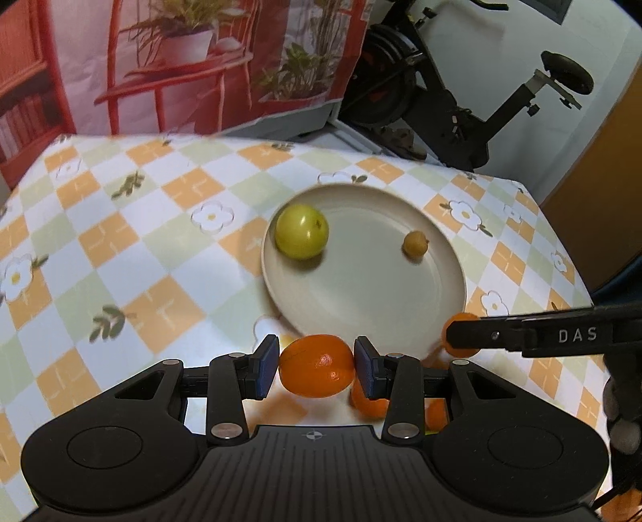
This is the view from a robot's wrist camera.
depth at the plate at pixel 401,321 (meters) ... 0.26
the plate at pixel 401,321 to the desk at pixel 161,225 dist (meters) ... 0.25
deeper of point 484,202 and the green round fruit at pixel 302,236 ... point 484,202
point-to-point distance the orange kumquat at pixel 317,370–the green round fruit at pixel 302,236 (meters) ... 0.13
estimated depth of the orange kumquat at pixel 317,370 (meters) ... 0.14
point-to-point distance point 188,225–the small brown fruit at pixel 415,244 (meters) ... 0.23
